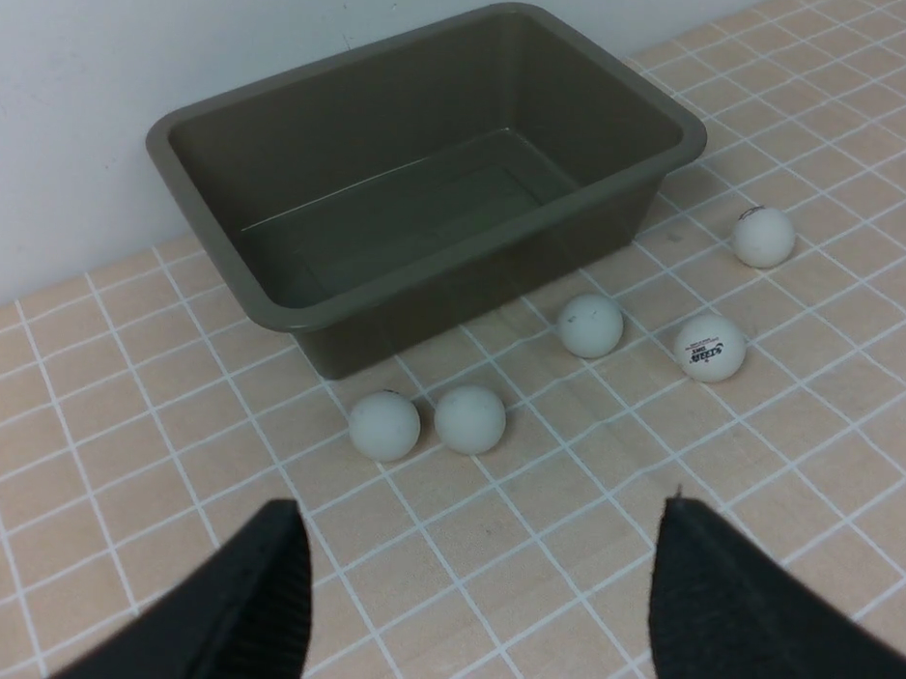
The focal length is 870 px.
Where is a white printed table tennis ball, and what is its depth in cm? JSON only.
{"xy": [710, 347], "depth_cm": 49.8}
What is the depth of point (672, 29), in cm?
78.3
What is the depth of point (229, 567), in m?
0.094
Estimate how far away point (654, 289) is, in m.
0.579
